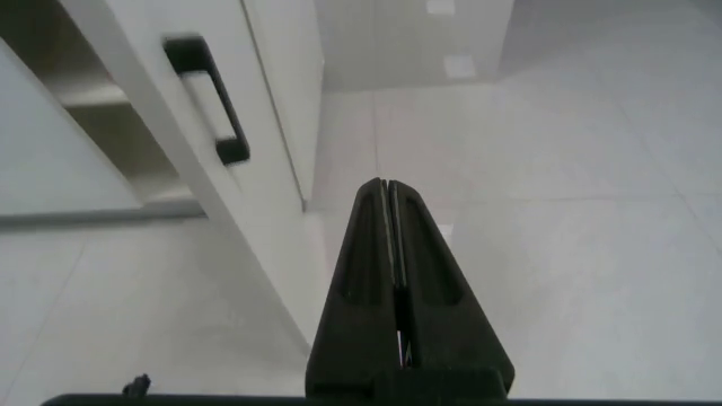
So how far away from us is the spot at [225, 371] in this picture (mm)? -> 762
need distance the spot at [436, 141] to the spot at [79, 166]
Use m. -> 0.908
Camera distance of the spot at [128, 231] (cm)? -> 100.1
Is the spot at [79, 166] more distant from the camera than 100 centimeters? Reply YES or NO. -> NO
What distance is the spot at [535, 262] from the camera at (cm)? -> 87.2
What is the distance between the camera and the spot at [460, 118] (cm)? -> 118.7
